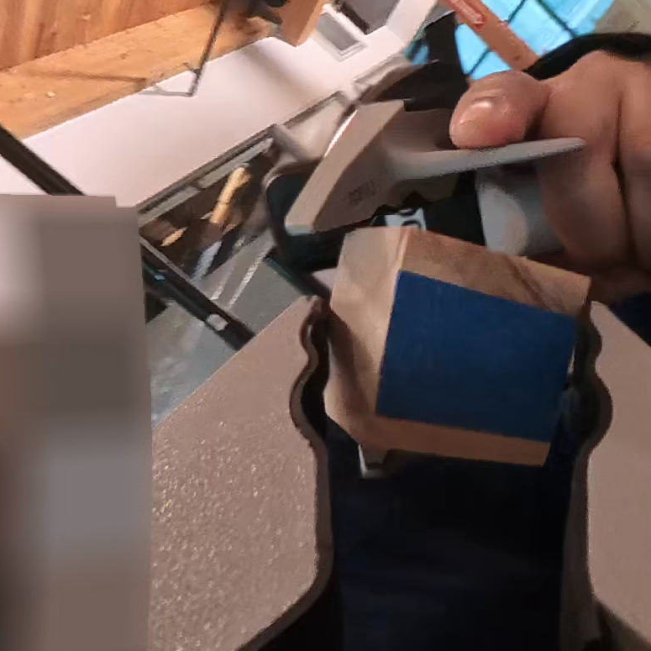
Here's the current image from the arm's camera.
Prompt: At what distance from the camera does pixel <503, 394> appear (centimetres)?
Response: Roughly 12.3 cm from the viewpoint.

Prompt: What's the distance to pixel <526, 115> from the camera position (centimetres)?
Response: 17.3 cm from the camera.

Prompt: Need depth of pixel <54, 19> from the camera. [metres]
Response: Around 4.513 m.

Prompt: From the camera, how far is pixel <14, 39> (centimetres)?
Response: About 437.0 cm from the camera.

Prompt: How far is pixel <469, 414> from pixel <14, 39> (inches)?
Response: I get 190.9 in.

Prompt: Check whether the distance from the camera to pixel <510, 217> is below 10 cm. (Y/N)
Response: N

